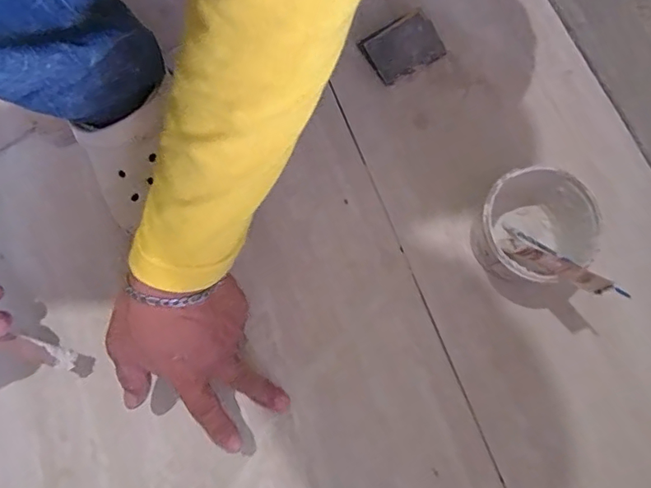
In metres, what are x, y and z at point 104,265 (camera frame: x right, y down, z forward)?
(-0.213, 0.019, 0.476)

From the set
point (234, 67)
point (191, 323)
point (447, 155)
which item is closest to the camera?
point (234, 67)

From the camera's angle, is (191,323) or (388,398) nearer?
(191,323)

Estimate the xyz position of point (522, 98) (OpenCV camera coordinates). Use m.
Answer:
(0.209, -0.155, 0.501)

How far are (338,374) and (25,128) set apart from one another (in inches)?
15.96

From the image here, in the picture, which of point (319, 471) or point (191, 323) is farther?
point (319, 471)

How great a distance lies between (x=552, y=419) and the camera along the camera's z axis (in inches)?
17.01

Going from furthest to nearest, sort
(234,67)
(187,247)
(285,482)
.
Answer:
(285,482) → (187,247) → (234,67)

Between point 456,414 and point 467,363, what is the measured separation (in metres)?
0.04

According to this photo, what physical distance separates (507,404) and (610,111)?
12.54 inches

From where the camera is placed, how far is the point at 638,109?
46.8 cm

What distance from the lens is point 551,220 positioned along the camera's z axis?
17.63 inches

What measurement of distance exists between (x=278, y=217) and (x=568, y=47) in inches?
14.36

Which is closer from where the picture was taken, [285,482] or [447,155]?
[285,482]

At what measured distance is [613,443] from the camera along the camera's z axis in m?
0.43

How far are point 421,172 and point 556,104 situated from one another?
163 millimetres

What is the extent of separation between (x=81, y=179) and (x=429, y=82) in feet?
1.24

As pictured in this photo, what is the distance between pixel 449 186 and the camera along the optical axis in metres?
0.49

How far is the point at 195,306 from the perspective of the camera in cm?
34.4

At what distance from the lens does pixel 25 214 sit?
48.8cm

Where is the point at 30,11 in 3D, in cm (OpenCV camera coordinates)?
(-19.3, -15.3, 31.5)

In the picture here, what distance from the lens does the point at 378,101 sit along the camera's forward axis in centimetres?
50.7

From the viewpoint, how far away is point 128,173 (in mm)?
443
